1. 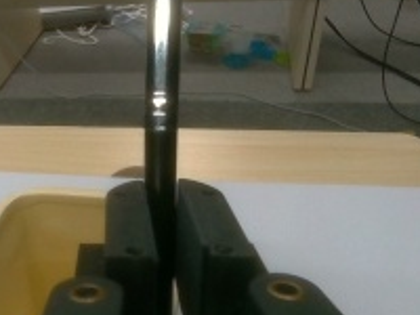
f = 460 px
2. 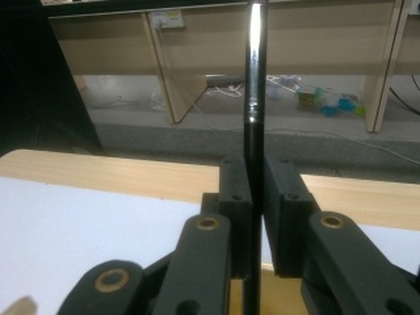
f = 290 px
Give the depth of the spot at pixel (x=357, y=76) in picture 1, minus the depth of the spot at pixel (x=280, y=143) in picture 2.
24.2 centimetres
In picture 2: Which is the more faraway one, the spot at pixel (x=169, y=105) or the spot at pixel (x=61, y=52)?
the spot at pixel (x=169, y=105)
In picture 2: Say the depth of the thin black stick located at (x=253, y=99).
approximately 10.0 centimetres
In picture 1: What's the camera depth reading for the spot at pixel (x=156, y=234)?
approximately 9.6 centimetres
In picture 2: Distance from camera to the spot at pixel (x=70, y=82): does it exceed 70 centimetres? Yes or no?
yes
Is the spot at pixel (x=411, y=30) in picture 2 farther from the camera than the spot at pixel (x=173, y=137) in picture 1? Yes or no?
yes
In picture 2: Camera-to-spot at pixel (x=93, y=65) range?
approximately 166.9 centimetres
